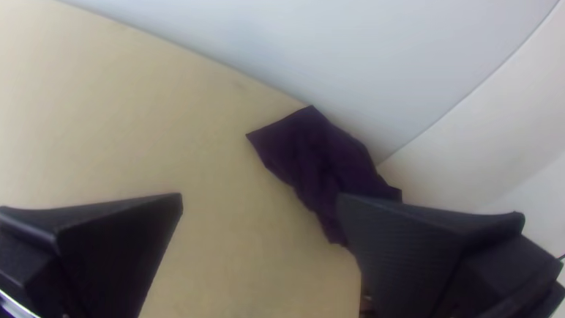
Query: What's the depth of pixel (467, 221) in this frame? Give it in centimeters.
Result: 5.1
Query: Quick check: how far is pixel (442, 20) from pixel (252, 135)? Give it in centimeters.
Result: 53.4
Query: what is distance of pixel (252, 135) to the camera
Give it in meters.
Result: 0.436
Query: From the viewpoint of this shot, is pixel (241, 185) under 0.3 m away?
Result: No
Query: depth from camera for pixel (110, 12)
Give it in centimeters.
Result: 46.6
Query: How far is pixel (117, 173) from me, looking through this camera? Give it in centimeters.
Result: 29.6
